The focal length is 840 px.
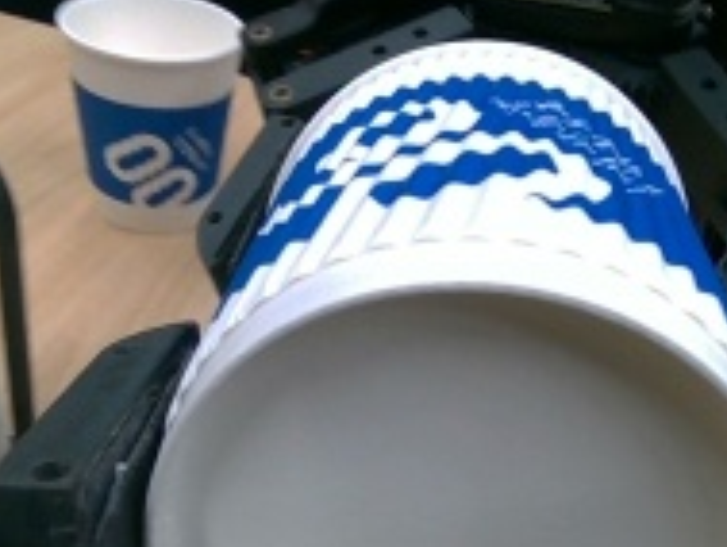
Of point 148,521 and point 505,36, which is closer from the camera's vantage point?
point 148,521

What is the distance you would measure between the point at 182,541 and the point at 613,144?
58mm

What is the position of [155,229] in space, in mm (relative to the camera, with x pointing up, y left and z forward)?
(21, 99, 404)

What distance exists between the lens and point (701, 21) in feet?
0.559

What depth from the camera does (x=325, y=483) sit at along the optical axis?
0.230 ft

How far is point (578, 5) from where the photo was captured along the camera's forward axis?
168 mm

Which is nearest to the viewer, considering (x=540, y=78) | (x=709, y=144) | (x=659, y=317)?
(x=659, y=317)

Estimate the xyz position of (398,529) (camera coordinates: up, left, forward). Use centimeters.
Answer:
(-2.2, -0.3, 7.1)

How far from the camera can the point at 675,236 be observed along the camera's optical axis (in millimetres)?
75

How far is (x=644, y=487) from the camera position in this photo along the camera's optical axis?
67 millimetres

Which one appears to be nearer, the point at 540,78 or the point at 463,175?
the point at 463,175

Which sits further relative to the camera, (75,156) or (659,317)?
(75,156)

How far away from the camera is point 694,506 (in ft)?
0.217

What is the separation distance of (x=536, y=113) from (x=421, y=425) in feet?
0.123

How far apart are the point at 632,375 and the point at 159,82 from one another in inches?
12.79

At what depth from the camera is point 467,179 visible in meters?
0.074

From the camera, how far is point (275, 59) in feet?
0.616

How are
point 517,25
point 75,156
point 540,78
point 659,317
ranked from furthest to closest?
point 75,156 → point 517,25 → point 540,78 → point 659,317

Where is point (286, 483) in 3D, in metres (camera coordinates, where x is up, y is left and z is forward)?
(-0.018, 0.007, 0.071)

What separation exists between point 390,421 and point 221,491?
0.054 feet

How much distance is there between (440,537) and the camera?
0.071 meters

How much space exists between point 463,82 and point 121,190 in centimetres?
32.2
